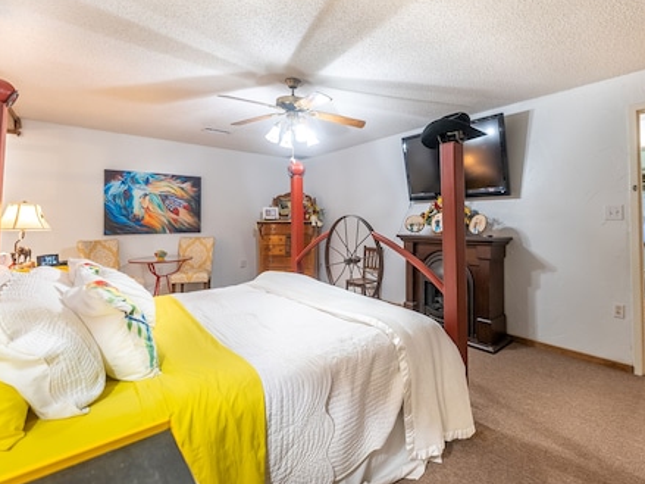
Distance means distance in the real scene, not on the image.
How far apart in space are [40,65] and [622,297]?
4.60m

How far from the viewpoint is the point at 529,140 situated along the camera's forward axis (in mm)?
2920

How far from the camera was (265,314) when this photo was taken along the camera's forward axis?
78.8 inches

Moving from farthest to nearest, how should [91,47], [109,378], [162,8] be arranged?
[91,47], [162,8], [109,378]

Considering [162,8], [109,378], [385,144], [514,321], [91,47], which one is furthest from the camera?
[385,144]

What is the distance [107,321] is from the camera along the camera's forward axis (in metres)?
1.24

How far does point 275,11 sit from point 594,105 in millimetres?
2564

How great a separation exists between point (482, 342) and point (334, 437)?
87.0 inches

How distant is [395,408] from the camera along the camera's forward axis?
1534mm

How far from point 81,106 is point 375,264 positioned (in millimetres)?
3530

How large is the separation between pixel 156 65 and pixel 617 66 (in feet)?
10.9

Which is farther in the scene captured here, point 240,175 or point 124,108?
point 240,175

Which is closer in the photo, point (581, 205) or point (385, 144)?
point (581, 205)

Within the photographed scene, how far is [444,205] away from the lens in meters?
1.75

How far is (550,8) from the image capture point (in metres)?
1.55

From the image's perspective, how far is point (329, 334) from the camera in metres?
1.59

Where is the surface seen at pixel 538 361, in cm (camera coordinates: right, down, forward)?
(182, 98, 274)

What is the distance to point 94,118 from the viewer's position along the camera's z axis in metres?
3.90

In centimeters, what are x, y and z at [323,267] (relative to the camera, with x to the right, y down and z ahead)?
(9, 36, 552)

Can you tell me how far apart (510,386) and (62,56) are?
150 inches

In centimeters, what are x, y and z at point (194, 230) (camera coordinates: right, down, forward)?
(-173, -20, 509)

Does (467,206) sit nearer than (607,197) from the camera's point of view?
No

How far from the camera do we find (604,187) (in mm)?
2448
